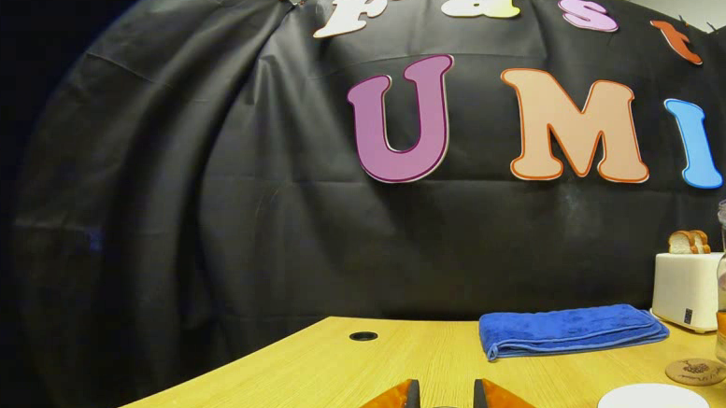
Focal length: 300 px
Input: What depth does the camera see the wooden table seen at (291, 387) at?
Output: ~295 millimeters
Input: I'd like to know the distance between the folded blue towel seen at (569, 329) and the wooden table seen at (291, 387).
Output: ~462 millimeters
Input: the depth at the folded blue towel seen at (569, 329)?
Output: ~379 millimeters
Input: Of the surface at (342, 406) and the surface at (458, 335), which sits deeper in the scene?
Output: the surface at (458, 335)
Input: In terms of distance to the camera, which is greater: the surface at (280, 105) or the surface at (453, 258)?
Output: the surface at (280, 105)
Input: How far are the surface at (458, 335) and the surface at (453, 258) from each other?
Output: ~190 millimeters
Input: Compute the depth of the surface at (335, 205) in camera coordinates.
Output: ~708 millimeters
